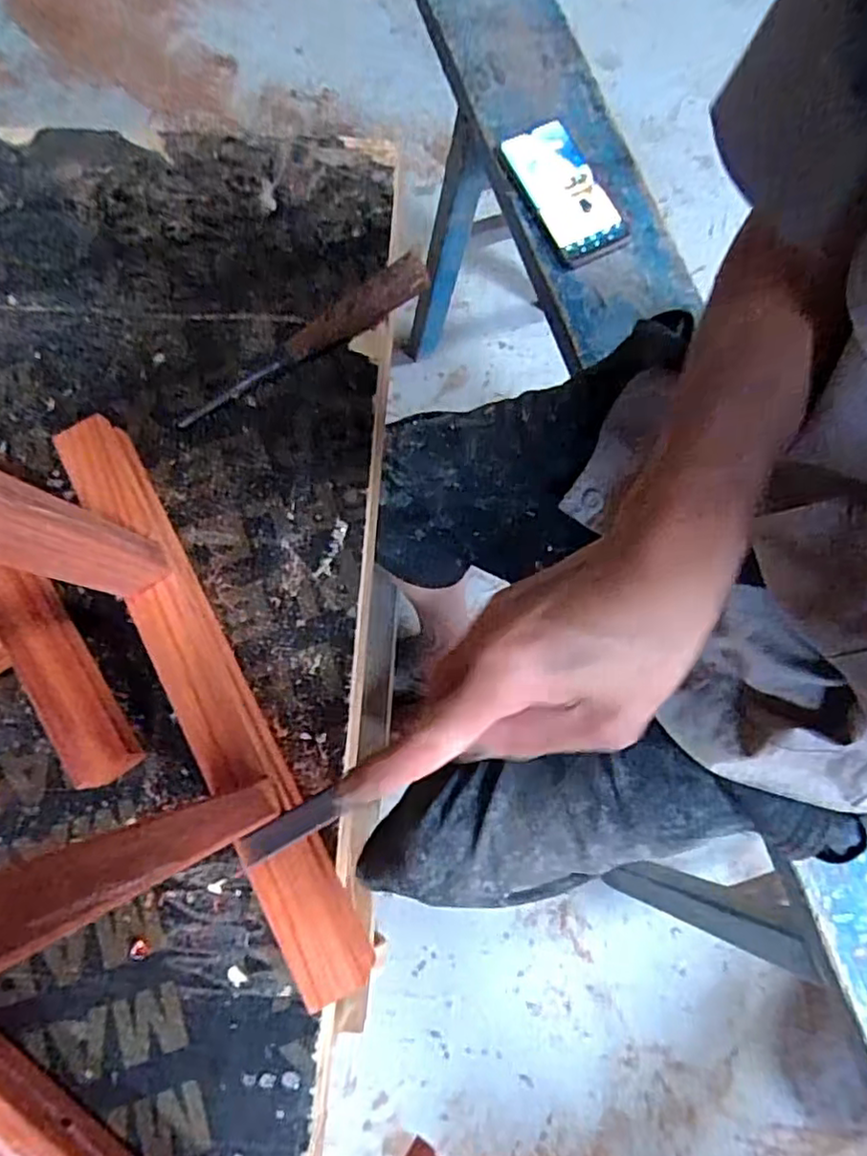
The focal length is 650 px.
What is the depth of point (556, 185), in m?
0.70
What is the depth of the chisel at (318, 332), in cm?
39.8
